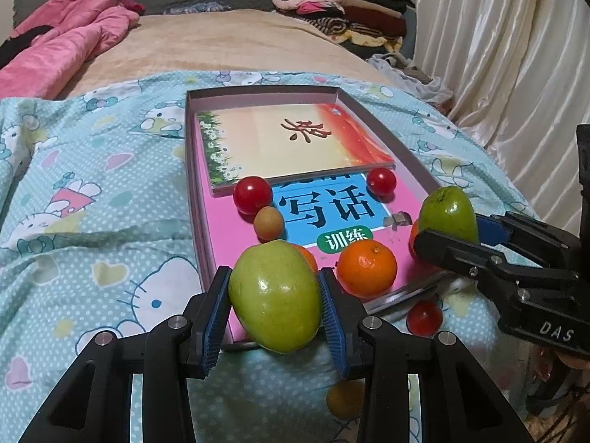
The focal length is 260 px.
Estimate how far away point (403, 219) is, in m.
0.223
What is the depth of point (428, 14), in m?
1.115
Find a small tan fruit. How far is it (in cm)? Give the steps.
Location: (269, 223)
Edge pixels: (253, 228), (283, 218)
Size in the image = sqrt((283 - 253)^2 + (228 - 218)^2) = 32 px
Physical size: about 2.3 cm
Distance = focal length * physical size / size in the image = 260 * 2.3 / 32 = 18.7 cm
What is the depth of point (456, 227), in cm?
11.6
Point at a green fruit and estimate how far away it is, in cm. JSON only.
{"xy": [275, 294], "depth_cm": 9.2}
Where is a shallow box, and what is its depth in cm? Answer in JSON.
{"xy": [191, 156], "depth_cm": 22.0}
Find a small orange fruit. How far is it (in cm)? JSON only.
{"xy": [345, 398], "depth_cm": 11.7}
